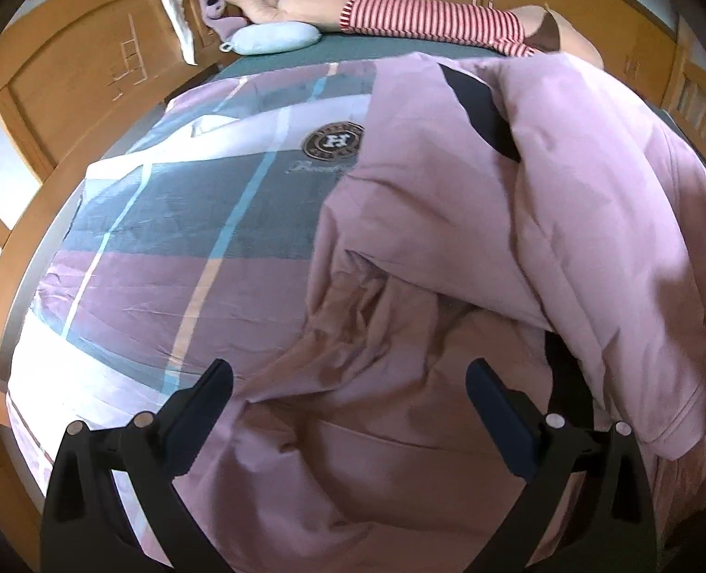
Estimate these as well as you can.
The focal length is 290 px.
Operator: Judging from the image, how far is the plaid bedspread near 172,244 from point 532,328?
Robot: ~0.308 metres
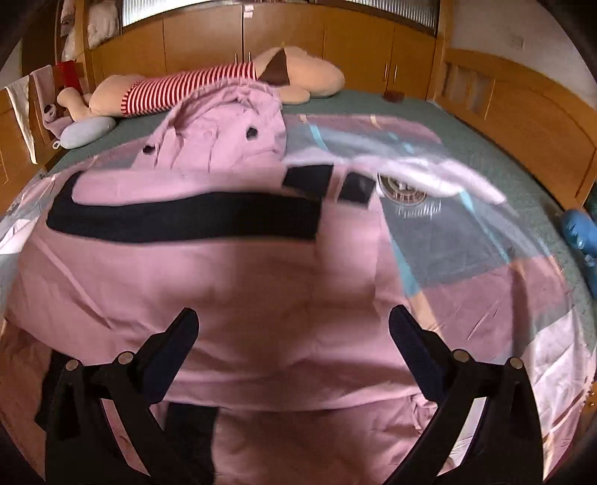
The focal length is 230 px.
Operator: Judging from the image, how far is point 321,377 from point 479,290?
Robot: ~0.211 metres
